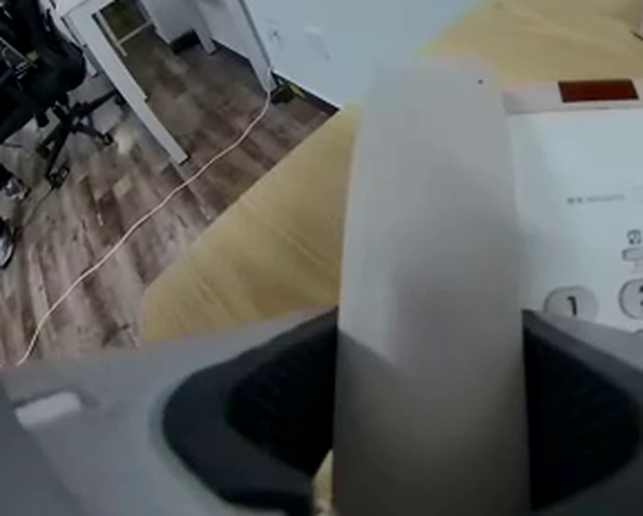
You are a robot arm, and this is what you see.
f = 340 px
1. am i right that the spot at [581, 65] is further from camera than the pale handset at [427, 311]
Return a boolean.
True
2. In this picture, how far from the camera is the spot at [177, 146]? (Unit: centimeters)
149.0 centimeters.
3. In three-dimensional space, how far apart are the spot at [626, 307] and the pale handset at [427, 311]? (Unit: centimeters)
8.1 centimeters.
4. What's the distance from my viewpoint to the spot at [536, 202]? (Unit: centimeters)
11.7 centimeters.
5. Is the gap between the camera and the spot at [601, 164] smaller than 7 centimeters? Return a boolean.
False
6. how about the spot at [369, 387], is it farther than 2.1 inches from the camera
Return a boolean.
True
